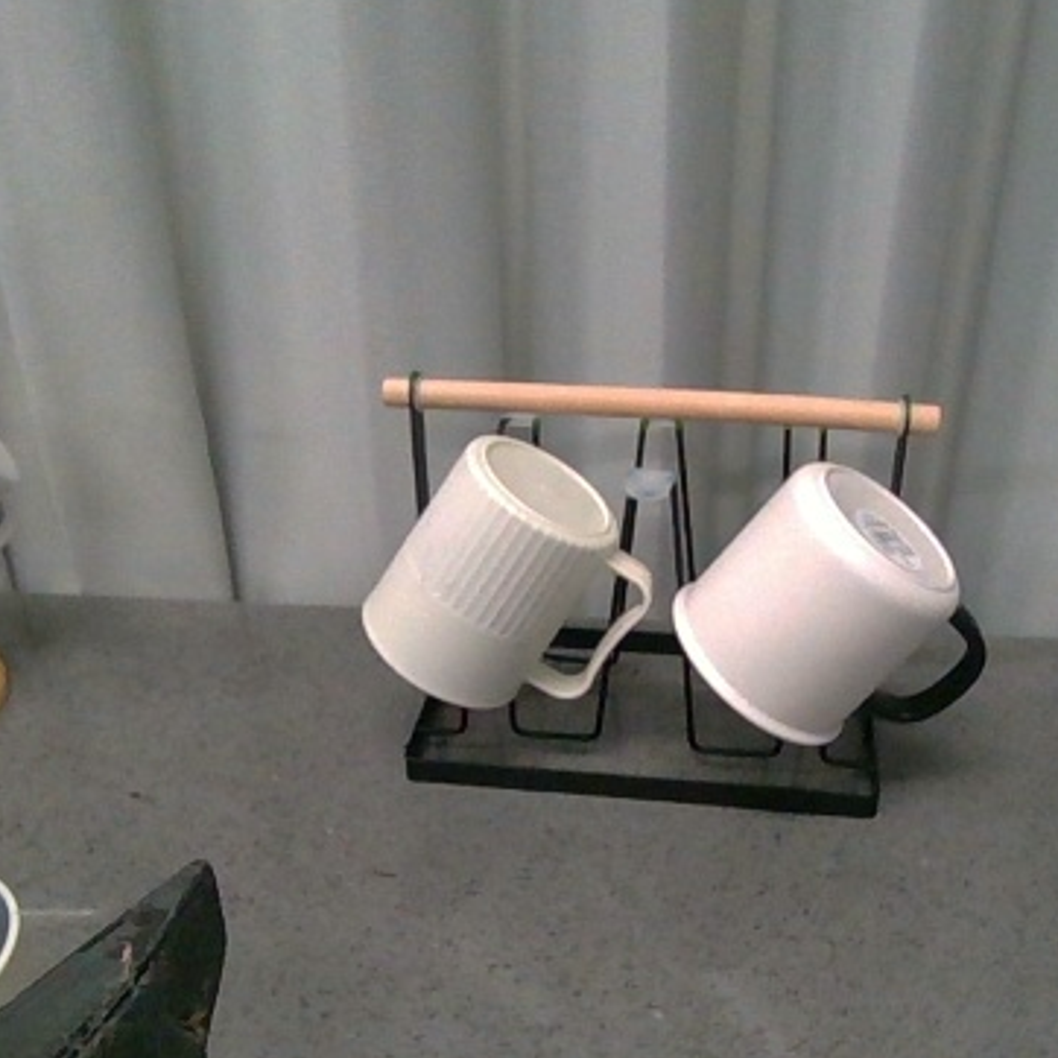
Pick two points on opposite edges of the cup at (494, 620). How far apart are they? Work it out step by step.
True span ≈ 11.4 cm
Opposite edges: (442, 700), (586, 483)
Apparent span = √((586 - 442)² + (700 - 483)²) = 260 px
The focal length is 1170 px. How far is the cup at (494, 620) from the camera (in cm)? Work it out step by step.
Depth = focal length × true span / apparent span = 1170 × 11.4 / 260 = 51.3 cm
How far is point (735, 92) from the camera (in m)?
0.578
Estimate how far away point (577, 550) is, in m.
0.480
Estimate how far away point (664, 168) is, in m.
0.566
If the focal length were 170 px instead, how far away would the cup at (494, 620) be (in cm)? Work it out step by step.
Depth = focal length × true span / apparent span = 170 × 11.4 / 260 = 7.5 cm
